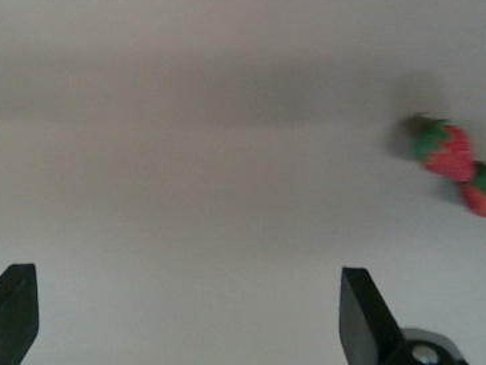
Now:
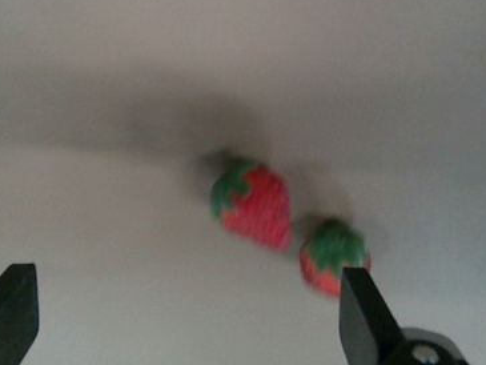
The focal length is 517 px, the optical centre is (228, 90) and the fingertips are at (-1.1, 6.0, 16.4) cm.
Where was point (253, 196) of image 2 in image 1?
[454, 141]
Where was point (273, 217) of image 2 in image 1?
[466, 155]
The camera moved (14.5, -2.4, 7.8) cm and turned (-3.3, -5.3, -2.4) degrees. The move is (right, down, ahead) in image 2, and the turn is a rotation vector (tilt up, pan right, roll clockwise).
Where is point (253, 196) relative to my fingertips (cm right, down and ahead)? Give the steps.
Same point in image 1: (454, 141)
Lens distortion: small
With the camera's turn undone = (454, 141) rotated by (3.3, 5.3, 2.4) degrees = (510, 124)
Disparity in x = 510 - 253 = 257 px
Pixels from centre = 510 - 228 = 282 px
Depth = (focal length * move right - pixels from centre * move ahead) / disparity = (517 * 14.5 - 282 * 7.8) / 257 = (7496.5 - 2199.6) / 257 = 5296.9 / 257 = 20.6 cm
Right of the camera = (x - centre x) * depth / focal length = (253 - 228) * 20.6 / 517 = 1.0 cm
Down from the camera = (y - centre y) * depth / focal length = (196 - 90) * 20.6 / 517 = 4.2 cm
From the fingertips = (right, down, depth) - fingertips = (1.0, 4.2, 20.6) - (-1.1, 6.0, 16.4) = (2.1, -1.8, 4.2) cm
Between the fingers? no
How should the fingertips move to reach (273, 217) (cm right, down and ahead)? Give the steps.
Same point in image 1: (466, 155)
Lens distortion: small
With the camera's turn undone = (466, 155) rotated by (3.3, 5.3, 2.4) degrees = (522, 139)
Disparity in x = 522 - 273 = 249 px
Pixels from centre = 522 - 228 = 294 px
Depth = (focal length * move right - pixels from centre * move ahead) / disparity = (517 * 14.5 - 294 * 7.8) / 249 = (7496.5 - 2293.2) / 249 = 5203.3 / 249 = 20.9 cm
Right of the camera = (x - centre x) * depth / focal length = (273 - 228) * 20.9 / 517 = 1.8 cm
Down from the camera = (y - centre y) * depth / focal length = (217 - 90) * 20.9 / 517 = 5.1 cm
From the fingertips = (right, down, depth) - fingertips = (1.8, 5.1, 20.9) - (-1.1, 6.0, 16.4) = (2.9, -0.9, 4.5) cm
Between the fingers? no
